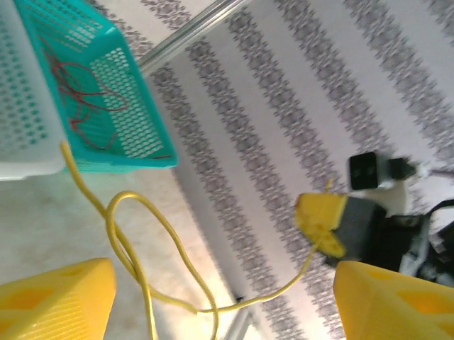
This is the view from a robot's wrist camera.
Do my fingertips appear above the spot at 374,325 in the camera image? yes
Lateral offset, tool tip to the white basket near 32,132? 21.8 centimeters left
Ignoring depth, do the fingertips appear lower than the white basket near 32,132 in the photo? yes
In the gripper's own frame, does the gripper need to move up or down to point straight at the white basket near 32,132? down
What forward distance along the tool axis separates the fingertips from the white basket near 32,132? 23.1 centimeters
